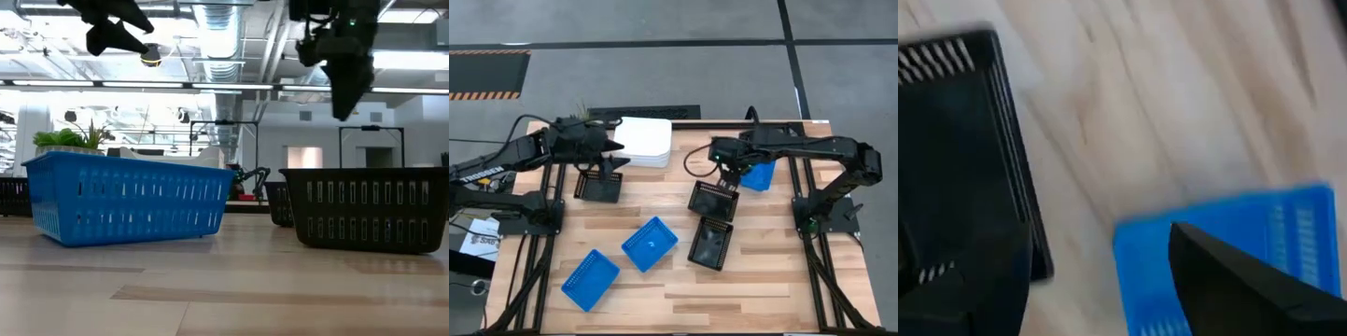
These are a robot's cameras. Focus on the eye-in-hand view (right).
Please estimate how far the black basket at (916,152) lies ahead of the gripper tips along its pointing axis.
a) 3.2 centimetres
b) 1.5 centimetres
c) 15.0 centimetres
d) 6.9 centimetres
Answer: c
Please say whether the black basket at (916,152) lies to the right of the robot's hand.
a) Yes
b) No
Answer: b
